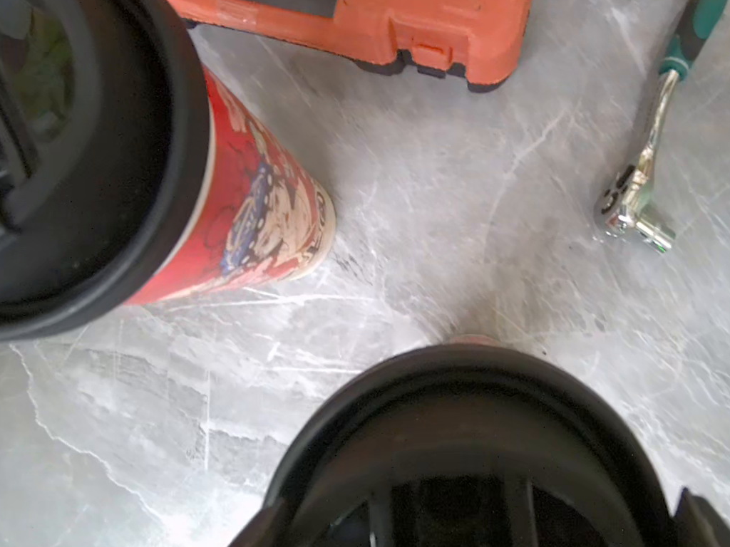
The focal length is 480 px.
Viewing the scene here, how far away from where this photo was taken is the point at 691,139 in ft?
0.79

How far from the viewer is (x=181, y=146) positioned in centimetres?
11.2

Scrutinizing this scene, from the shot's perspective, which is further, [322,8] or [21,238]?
[322,8]

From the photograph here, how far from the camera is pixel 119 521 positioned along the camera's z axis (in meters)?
0.30

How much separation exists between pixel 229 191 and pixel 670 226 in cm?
22.9

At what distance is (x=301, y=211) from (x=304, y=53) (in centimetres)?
12.1

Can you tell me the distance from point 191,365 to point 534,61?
254 mm

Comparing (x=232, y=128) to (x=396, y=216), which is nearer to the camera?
(x=232, y=128)

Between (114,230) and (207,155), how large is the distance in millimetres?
24

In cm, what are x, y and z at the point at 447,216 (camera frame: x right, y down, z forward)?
(4.8, -3.0, 26.8)

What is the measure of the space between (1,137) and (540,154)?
23.0cm

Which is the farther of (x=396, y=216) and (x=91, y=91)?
(x=396, y=216)

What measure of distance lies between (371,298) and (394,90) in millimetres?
113

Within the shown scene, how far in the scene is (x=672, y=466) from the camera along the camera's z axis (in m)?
0.24

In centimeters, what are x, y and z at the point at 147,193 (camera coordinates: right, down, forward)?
(-4.5, -1.6, 11.4)

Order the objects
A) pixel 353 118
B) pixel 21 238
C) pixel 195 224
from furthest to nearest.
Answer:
pixel 353 118 > pixel 195 224 > pixel 21 238

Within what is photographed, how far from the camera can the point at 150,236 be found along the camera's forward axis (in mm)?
114

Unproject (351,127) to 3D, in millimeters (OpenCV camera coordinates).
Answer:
(-5, -79, 281)

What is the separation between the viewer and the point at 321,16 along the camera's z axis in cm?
25.3

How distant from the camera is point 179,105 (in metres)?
0.11

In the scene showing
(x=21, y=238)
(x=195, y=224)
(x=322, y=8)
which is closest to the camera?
(x=21, y=238)

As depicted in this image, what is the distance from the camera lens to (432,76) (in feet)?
0.89

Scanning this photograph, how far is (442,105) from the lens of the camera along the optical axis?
0.27 m
